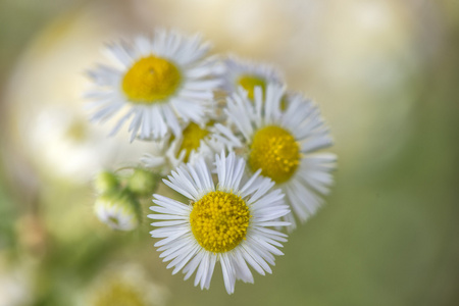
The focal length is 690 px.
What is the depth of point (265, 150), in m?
0.081
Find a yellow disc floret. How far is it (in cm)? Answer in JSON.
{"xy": [219, 221], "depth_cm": 7.3}
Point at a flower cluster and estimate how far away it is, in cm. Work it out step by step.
Pixel: (213, 152)
Endpoints: (134, 40), (281, 254)
Apparent size = √((281 - 134)² + (254 - 40)²) = 260 px
True size ≈ 3.0 cm
Distance = focal length · true size / apparent size = 690 · 3.0 / 260 = 8.0 cm
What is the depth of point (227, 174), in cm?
7.4
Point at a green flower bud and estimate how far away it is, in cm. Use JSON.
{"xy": [118, 209], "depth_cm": 7.9}
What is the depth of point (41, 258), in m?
0.110
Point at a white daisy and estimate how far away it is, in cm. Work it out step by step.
Pixel: (284, 145)
Endpoints: (242, 89), (321, 202)
Apparent size = √((321 - 242)² + (202 - 89)²) = 138 px
True size ≈ 1.7 cm
Distance = focal length · true size / apparent size = 690 · 1.7 / 138 = 8.5 cm
